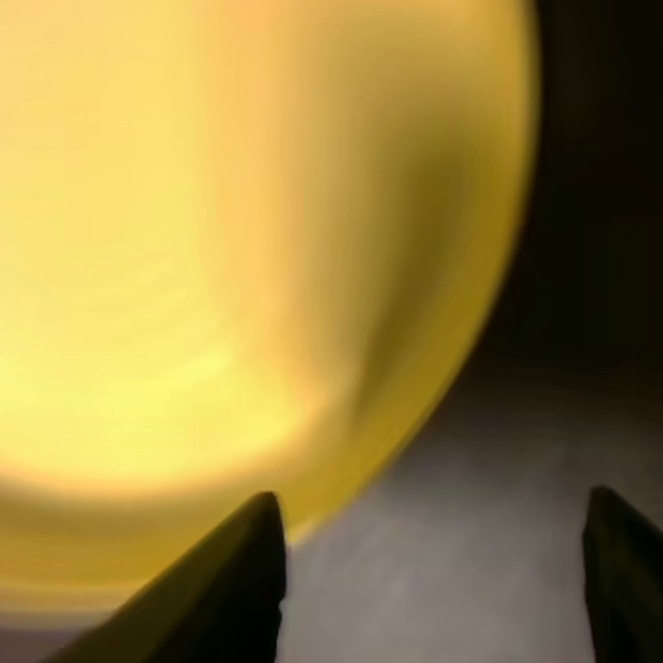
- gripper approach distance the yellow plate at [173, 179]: 5 cm
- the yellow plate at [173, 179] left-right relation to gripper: Left
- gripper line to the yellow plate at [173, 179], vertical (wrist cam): Up 5 cm
